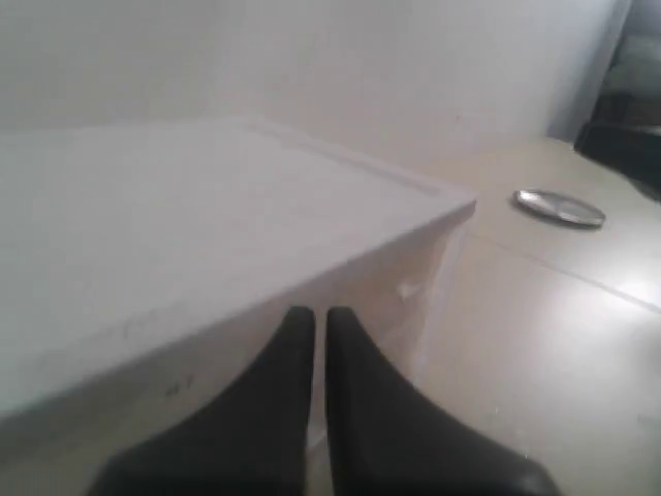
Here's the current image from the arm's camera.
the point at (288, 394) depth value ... 0.08 m.
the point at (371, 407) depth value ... 0.07 m.
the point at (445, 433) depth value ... 0.06 m.
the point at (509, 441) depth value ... 0.47 m.
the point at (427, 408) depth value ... 0.07 m.
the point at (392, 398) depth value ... 0.07 m.
